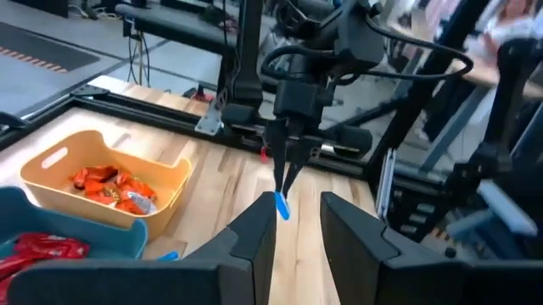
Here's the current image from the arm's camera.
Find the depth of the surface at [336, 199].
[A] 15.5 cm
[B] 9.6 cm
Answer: B
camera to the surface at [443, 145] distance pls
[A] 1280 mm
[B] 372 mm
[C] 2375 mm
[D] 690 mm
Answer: C
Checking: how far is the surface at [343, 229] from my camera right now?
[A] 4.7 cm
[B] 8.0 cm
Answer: B
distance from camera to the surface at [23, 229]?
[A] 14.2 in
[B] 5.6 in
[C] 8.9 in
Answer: A
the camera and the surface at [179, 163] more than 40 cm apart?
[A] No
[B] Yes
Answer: B
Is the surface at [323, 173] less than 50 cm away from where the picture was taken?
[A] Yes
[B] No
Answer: B
